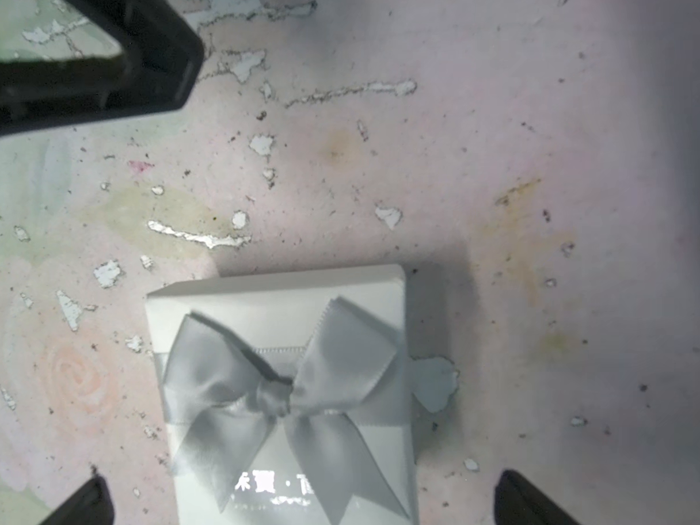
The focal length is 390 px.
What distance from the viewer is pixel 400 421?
0.102 m

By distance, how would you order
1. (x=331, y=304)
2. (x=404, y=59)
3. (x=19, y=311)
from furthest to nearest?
(x=19, y=311)
(x=404, y=59)
(x=331, y=304)

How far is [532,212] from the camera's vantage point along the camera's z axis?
129 millimetres

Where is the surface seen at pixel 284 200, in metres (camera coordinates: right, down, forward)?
(-0.024, -0.020, 0.134)

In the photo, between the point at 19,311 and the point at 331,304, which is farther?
the point at 19,311

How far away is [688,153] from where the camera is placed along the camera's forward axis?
0.125 m

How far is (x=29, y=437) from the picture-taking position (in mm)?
155

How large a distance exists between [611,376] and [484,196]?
2.58 inches

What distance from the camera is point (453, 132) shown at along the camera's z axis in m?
0.128

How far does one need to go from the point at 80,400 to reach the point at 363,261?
0.436 feet

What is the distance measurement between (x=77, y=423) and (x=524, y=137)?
0.653 ft

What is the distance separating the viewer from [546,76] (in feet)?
0.408

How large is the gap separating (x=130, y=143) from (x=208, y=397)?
9.2 centimetres

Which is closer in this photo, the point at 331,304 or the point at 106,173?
the point at 331,304

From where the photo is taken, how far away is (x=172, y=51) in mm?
78

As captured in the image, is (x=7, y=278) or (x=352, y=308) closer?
(x=352, y=308)

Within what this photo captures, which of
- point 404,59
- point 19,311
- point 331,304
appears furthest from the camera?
point 19,311

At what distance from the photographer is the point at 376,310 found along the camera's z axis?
99 millimetres

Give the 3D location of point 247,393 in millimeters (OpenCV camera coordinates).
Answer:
(-28, 33, 102)

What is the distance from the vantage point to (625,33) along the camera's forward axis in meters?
0.122

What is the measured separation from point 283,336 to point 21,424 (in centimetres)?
14.9

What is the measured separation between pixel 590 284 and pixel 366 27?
10.1cm

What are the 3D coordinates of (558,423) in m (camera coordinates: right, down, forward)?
(0.066, 0.049, 0.138)
